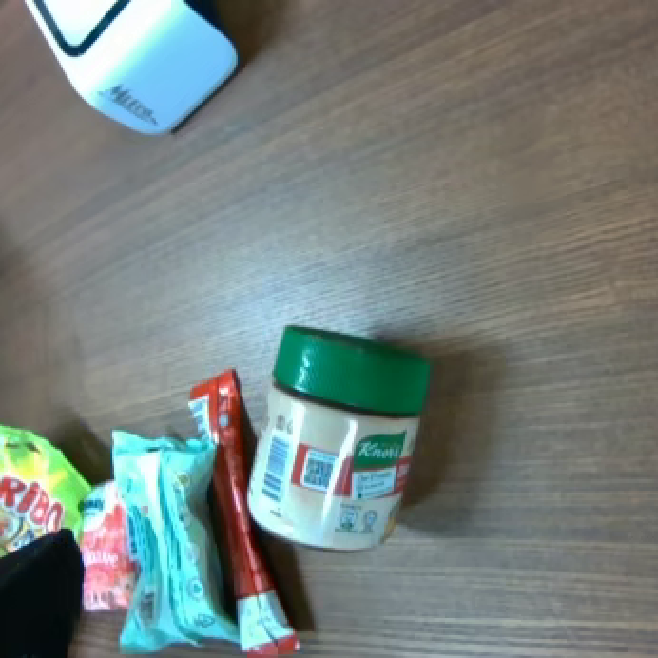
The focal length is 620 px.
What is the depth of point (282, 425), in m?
0.247
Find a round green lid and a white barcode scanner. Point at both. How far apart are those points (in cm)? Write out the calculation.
Round green lid: at (352, 371), depth: about 23.9 cm
White barcode scanner: at (145, 54), depth: about 34.0 cm
Offset in the image plane: about 20.8 cm
Depth offset = 34.0 - 23.9 = 10.1 cm
Straight-line distance = sqrt(offset in the image plane^2 + depth offset^2) = sqrt(20.8^2 + 10.1^2) = 23.1 cm
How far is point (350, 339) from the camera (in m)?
0.250
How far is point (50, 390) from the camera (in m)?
0.456
